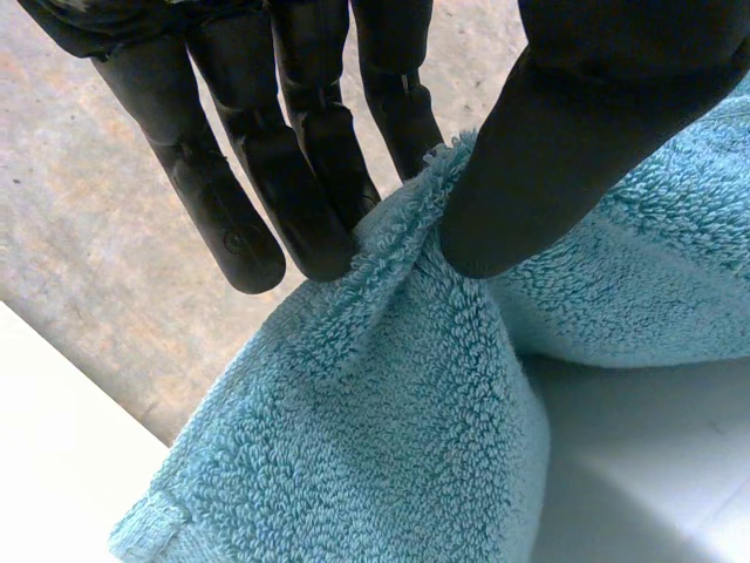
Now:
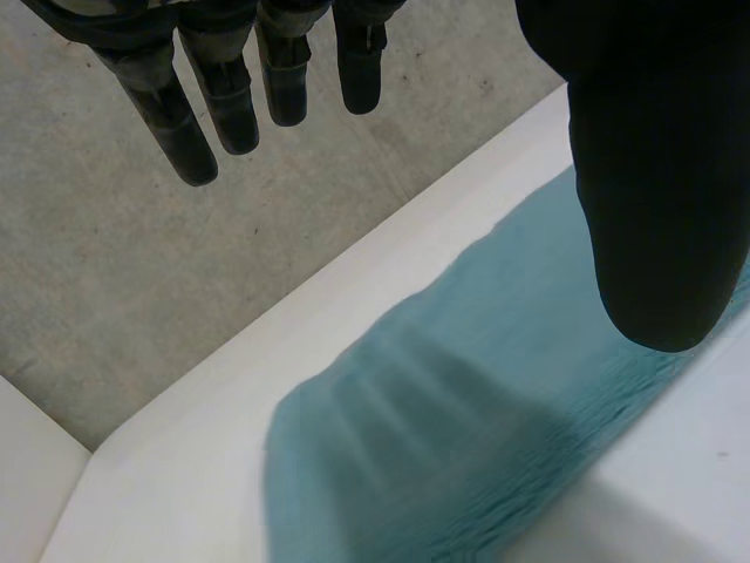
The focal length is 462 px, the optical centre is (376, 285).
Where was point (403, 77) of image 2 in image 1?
[465, 107]
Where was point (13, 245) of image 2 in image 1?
[135, 303]
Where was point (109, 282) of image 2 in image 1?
[214, 328]
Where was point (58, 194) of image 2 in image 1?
[167, 254]
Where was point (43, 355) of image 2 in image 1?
[164, 398]
